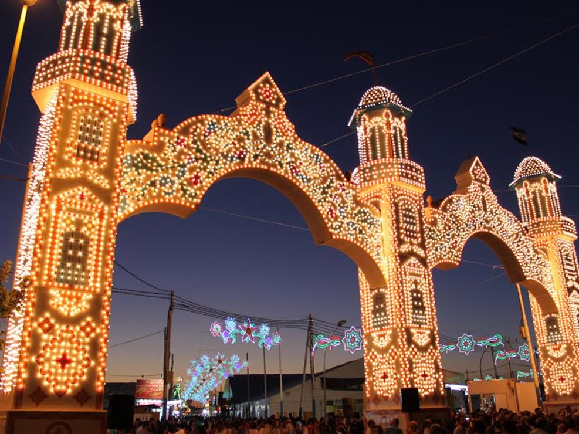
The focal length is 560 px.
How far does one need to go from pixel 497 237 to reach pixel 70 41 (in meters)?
16.4

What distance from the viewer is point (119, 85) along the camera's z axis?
474 inches

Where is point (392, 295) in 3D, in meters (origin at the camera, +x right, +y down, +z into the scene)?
(2.97, 2.26, 16.30)

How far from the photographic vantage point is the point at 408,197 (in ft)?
58.0

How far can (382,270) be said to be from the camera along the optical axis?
16.6 m

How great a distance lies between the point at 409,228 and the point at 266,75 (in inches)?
249

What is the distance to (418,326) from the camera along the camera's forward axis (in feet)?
53.6

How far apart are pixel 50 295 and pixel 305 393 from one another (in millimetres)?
33793

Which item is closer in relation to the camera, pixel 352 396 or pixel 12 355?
pixel 12 355

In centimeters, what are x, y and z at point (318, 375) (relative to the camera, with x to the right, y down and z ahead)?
(240, 1327, 4698)

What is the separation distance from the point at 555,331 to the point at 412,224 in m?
9.85

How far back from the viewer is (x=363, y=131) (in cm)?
1821

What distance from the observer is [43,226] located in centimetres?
1042

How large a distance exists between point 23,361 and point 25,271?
2.07 m

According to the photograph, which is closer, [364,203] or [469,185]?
[364,203]

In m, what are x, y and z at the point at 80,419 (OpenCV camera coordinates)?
(-3.68, 3.57, 9.78)

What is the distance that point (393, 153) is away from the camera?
692 inches

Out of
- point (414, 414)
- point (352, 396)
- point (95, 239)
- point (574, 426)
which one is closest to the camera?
point (574, 426)

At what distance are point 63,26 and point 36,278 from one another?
5837 millimetres

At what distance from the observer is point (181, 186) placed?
13.0 meters

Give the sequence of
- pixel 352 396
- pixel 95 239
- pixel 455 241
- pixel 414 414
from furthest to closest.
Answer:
pixel 352 396
pixel 455 241
pixel 414 414
pixel 95 239

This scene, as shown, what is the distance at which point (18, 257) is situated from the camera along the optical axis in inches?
449

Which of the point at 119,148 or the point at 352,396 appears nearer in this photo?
the point at 119,148
